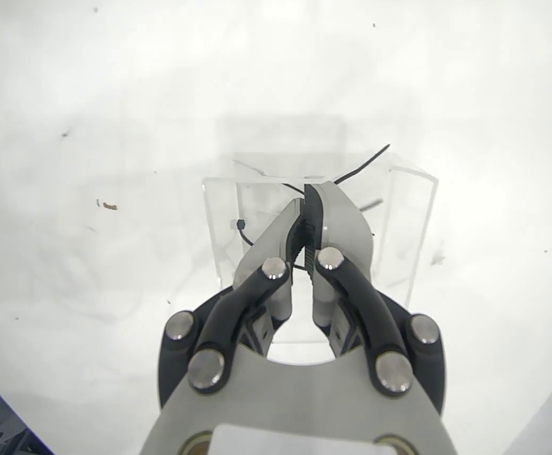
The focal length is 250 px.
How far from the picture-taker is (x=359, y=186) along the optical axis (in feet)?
0.438

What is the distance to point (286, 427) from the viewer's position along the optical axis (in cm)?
5.3

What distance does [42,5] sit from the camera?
0.318 ft

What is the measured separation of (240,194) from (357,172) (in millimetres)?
64

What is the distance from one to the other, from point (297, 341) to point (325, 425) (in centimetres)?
15.1

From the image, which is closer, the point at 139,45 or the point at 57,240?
the point at 139,45

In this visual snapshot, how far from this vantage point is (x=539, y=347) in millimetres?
194

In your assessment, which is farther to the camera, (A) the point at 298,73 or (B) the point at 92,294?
(B) the point at 92,294

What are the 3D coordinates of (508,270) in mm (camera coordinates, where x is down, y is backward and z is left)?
(30, -157, -156)

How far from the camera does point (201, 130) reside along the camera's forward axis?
122 mm

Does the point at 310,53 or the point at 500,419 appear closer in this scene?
the point at 310,53

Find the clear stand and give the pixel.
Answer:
[411, 227]

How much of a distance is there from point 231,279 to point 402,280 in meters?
0.111

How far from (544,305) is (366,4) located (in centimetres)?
23.6

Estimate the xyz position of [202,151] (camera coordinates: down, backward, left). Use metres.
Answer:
(-0.039, -0.128, 0.037)

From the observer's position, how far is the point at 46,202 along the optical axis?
14.8cm

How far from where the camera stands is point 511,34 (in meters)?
0.092

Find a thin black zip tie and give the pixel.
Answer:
[367, 163]

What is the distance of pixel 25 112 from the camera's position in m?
0.122
